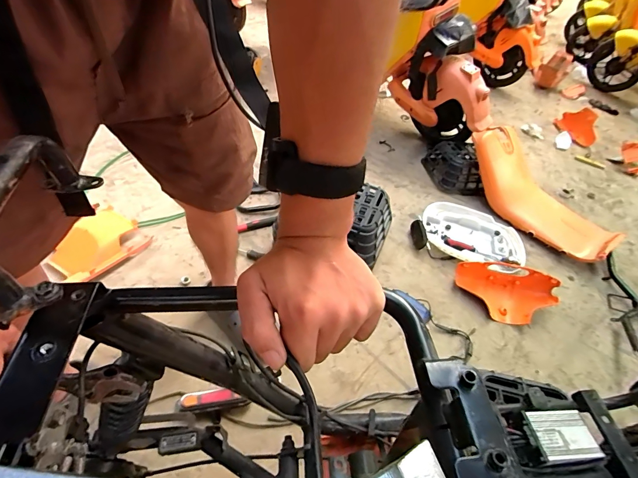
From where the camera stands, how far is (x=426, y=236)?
115.0cm

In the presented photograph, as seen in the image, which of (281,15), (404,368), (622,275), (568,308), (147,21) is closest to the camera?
(281,15)

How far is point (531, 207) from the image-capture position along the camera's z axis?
1.256 m

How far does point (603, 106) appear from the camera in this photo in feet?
6.041

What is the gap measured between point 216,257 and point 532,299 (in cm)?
91.1

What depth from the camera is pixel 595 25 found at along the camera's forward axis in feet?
6.106

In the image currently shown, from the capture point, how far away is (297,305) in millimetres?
217

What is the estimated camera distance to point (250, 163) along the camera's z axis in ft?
1.915

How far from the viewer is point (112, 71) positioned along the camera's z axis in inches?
14.07

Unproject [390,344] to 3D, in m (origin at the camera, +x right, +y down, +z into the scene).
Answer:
(0.190, 0.283, 0.930)

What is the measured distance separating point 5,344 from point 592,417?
763mm

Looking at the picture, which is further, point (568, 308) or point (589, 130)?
point (589, 130)

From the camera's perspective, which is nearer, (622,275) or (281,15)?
(281,15)

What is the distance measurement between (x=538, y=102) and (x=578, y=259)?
3.561 feet

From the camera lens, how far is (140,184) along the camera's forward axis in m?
1.188

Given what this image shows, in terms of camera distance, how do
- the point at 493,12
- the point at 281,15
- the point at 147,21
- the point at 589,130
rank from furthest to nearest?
the point at 493,12 > the point at 589,130 > the point at 147,21 > the point at 281,15

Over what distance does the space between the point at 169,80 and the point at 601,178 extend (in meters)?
1.770

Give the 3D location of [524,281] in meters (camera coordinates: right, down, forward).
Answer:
(0.616, 0.128, 1.046)

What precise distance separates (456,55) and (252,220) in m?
0.957

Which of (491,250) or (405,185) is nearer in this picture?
(491,250)

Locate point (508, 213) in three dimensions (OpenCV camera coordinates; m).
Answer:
(0.693, -0.094, 1.279)

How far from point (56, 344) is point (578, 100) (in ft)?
7.479

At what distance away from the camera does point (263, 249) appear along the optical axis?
109.1 cm
